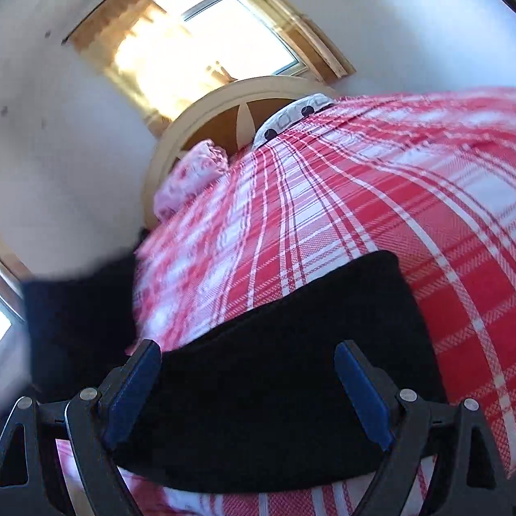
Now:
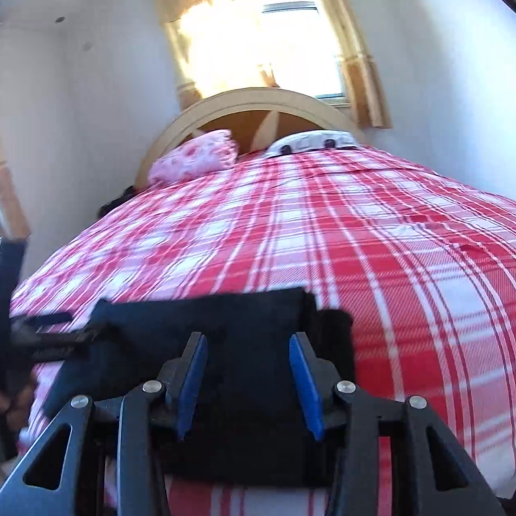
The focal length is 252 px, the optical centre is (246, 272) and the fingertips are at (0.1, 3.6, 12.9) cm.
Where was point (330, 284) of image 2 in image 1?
[361, 233]
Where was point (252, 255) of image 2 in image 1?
[276, 239]
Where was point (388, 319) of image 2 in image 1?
[433, 244]
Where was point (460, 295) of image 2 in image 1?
[492, 191]
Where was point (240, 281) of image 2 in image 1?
[272, 268]
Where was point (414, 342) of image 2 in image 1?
[469, 257]
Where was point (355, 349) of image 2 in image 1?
[413, 287]
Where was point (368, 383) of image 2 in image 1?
[437, 318]
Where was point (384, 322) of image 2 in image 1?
[430, 248]
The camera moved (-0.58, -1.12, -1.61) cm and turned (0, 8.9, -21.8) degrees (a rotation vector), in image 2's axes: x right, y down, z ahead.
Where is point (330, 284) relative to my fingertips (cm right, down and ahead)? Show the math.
Same point in image 1: (361, 233)
Lens distortion: too large to triangulate
Estimated depth ≈ 24.0 cm
Right of the camera ≈ 8.4 cm
Down from the camera ≈ 1.1 cm
From the fingertips = (right, down, depth) - fingertips = (8.4, 1.1, 24.0) - (0.1, 3.6, 12.9) = (8.3, -2.5, 11.1) cm
Between the fingers? no
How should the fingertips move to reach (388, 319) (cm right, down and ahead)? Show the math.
Same point in image 1: (433, 244)
Lens distortion: too large to triangulate
Estimated depth ≈ 18.6 cm
Right of the camera ≈ 12.1 cm
Down from the camera ≈ 3.9 cm
From the fingertips = (right, down, depth) - fingertips = (12.1, 3.9, 18.6) - (0.1, 3.6, 12.9) = (12.0, 0.3, 5.7) cm
Between the fingers? no
